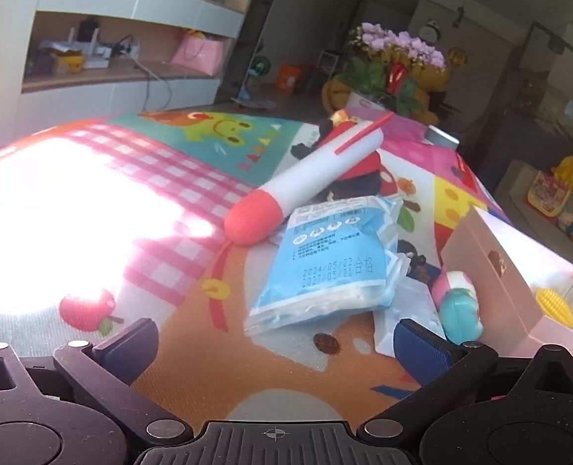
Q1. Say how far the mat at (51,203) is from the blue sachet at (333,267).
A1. About 0.6 feet.

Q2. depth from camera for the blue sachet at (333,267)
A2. About 0.6 feet.

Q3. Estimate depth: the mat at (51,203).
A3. About 0.7 feet.

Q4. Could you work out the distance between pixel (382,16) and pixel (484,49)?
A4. About 5.9 feet.

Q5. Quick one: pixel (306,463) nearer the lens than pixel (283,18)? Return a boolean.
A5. True

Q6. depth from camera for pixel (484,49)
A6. About 14.7 feet.

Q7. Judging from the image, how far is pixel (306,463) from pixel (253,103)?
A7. About 10.5 feet.

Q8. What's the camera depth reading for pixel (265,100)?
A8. About 10.9 feet.

